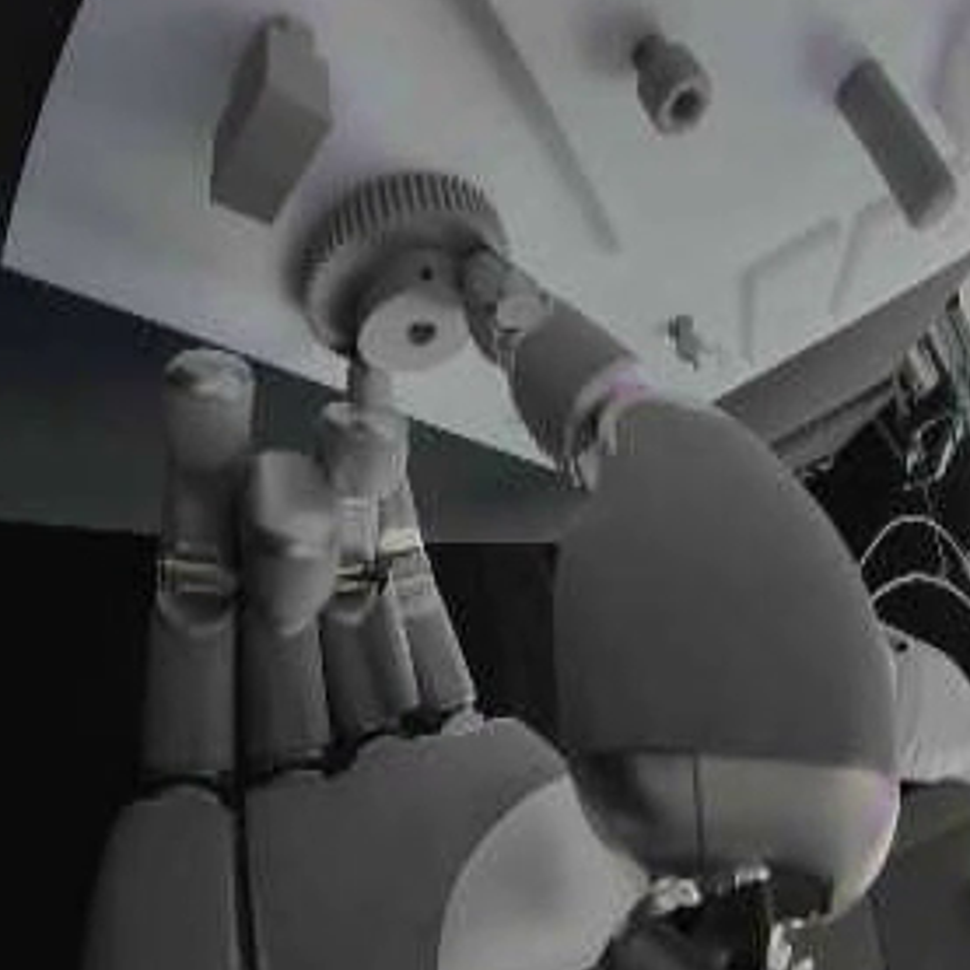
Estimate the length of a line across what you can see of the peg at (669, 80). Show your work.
Actual size ≈ 1.7 cm
Endpoints: (648, 37), (692, 125)
Apparent size = √((692 - 648)² + (125 - 37)²) = 98 px
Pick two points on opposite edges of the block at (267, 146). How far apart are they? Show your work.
Actual size ≈ 2.9 cm
Endpoints: (245, 214), (307, 28)
Apparent size = √((307 - 245)² + (214 - 28)²) = 196 px
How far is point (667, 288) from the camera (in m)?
0.186
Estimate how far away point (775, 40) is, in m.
0.085
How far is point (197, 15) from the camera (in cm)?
6.0
